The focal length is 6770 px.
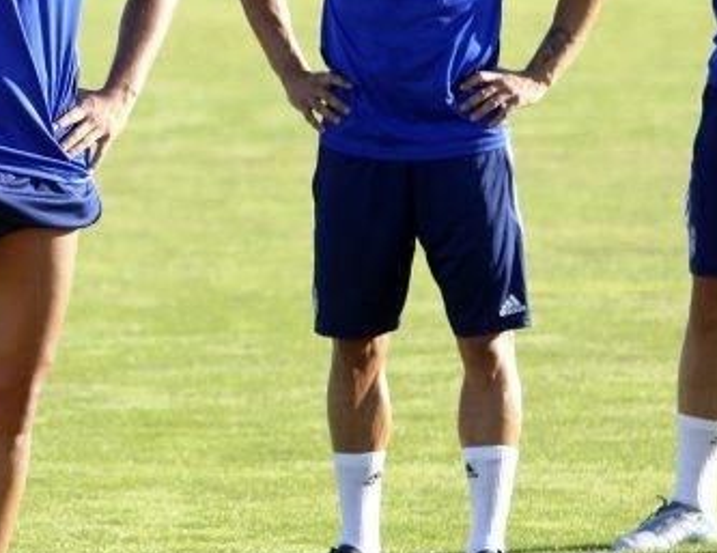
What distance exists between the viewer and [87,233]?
29.0 metres

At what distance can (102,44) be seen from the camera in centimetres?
4504

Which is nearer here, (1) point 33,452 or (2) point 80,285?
(1) point 33,452

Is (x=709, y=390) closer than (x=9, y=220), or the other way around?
(x=9, y=220)

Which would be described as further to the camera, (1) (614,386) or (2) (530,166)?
(2) (530,166)

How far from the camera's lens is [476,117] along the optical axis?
16213mm

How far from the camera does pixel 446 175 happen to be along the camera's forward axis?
16.3 m

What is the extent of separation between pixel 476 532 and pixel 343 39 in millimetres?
1254

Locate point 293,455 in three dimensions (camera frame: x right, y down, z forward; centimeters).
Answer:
(-19, 53, 2014)

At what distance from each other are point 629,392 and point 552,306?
3.46 meters

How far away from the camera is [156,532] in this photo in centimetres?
1787

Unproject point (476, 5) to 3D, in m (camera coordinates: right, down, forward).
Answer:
(0.29, -0.66, 16.35)

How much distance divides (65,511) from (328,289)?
6.87 ft

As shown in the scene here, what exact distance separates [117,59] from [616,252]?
12734 millimetres

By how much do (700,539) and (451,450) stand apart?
9.64 feet

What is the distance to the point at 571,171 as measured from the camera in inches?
1290

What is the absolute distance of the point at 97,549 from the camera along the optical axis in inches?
688

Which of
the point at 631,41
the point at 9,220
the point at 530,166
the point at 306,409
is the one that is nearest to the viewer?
the point at 9,220

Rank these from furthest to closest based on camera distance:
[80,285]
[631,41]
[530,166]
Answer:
[631,41], [530,166], [80,285]

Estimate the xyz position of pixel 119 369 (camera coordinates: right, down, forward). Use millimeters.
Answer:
(-813, 315, 23011)

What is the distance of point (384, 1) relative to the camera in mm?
16327

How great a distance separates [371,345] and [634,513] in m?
1.74

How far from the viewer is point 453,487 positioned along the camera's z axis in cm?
1923
